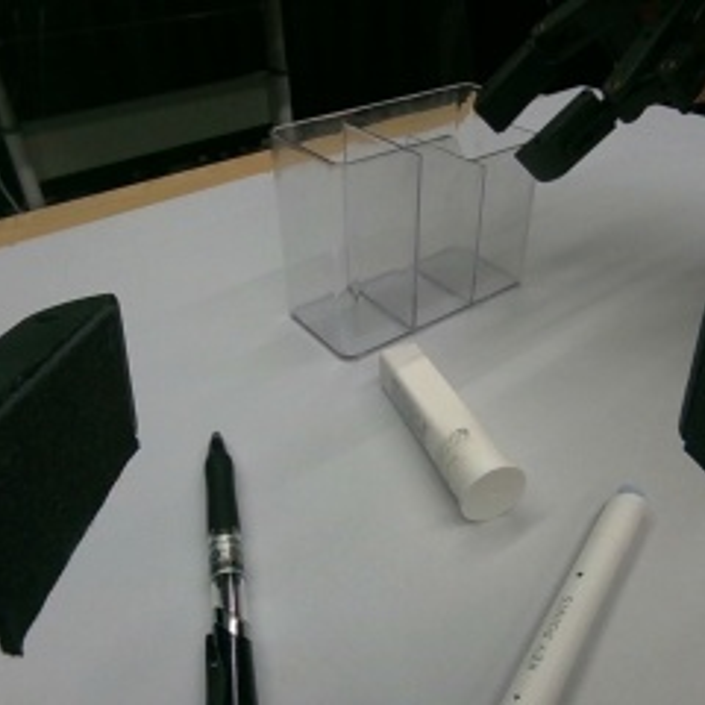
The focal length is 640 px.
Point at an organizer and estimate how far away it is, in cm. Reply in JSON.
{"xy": [403, 183], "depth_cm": 28.3}
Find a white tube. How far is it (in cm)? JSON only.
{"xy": [483, 477], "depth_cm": 22.5}
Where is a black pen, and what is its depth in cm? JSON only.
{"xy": [227, 647], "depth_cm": 19.2}
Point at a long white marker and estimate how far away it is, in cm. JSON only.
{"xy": [553, 656], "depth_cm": 18.4}
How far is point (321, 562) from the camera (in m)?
0.227
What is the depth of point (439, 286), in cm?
33.3
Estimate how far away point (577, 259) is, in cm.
40.1
